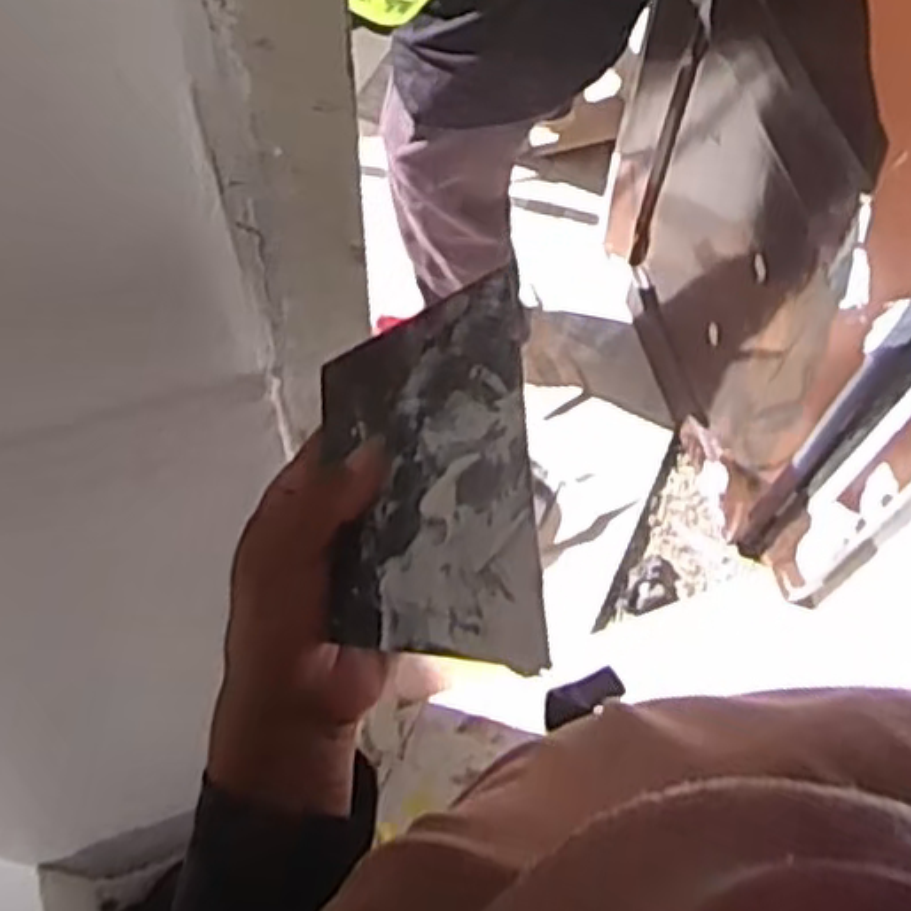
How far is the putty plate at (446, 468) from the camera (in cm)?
43.3
